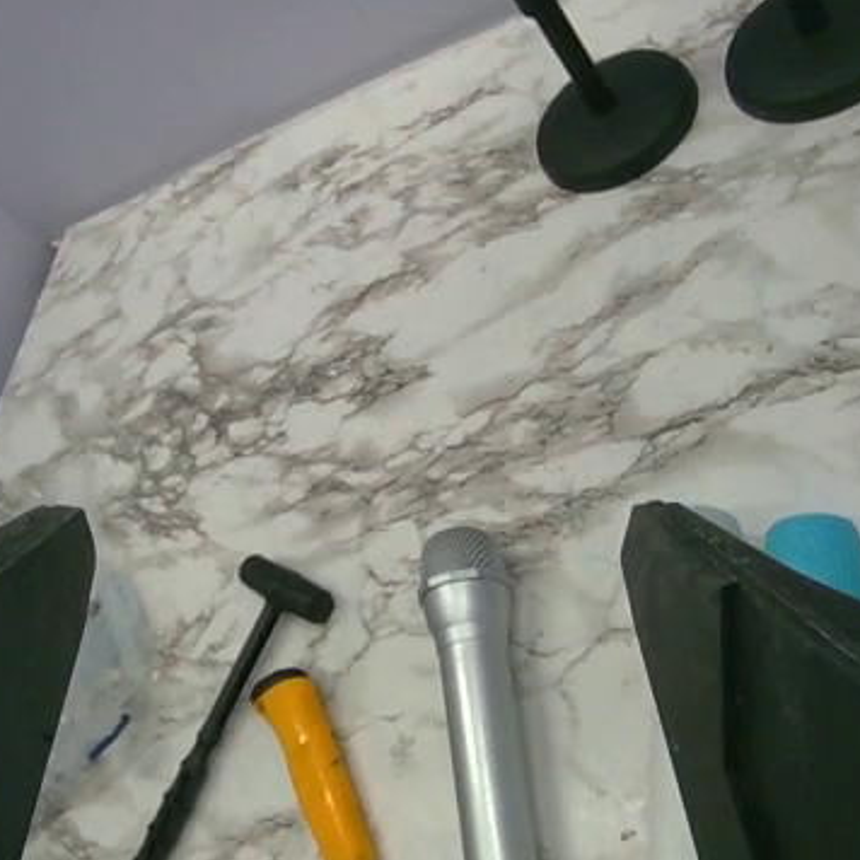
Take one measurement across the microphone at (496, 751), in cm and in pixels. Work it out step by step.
Actual span ≈ 3.3 cm
Edges: (452, 756), (522, 749)
Span in the image = √((522 - 452)² + (756 - 749)²) = 70 px
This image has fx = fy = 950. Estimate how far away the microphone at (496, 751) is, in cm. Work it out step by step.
Depth = focal length × actual span / span in the image = 950 × 3.3 / 70 = 44.8 cm
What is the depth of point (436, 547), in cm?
49.2
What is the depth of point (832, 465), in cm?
43.6
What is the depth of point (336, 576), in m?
0.58
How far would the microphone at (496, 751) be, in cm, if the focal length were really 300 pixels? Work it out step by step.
Depth = focal length × actual span / span in the image = 300 × 3.3 / 70 = 14.1 cm
